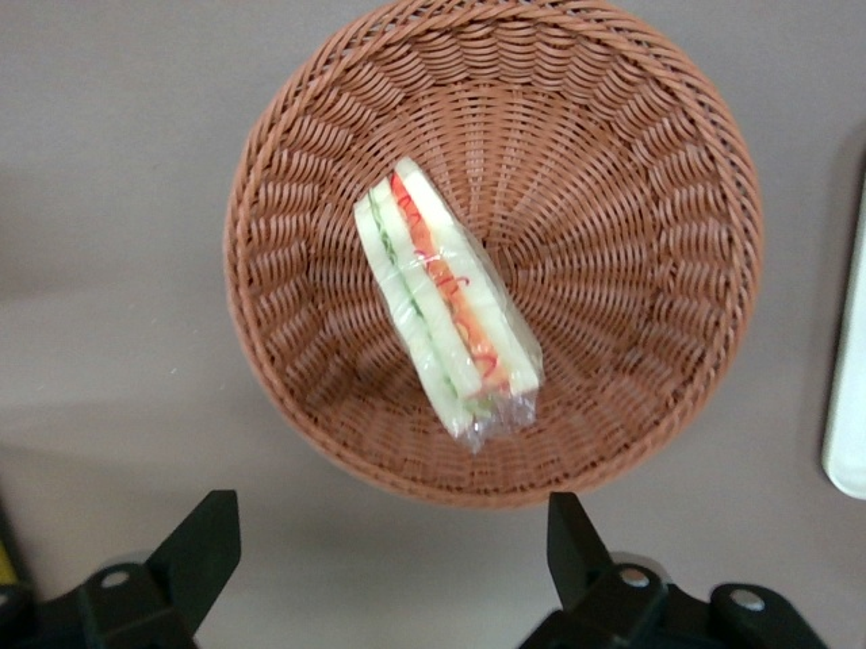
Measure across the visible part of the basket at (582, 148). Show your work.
Actual span ≈ 28.6 cm
Opposite edges: (226, 253), (759, 253)
Apparent span = 759 − 226 = 533 px
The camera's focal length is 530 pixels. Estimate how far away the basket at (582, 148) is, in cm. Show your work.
Distance from the camera = focal length × actual span / apparent span = 530 × 28.6 / 533 = 28.4 cm
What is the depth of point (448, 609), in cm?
43.5
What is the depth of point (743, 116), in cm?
30.6
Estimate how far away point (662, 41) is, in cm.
24.4
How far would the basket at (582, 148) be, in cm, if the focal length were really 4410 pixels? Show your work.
Distance from the camera = focal length × actual span / apparent span = 4410 × 28.6 / 533 = 236.6 cm
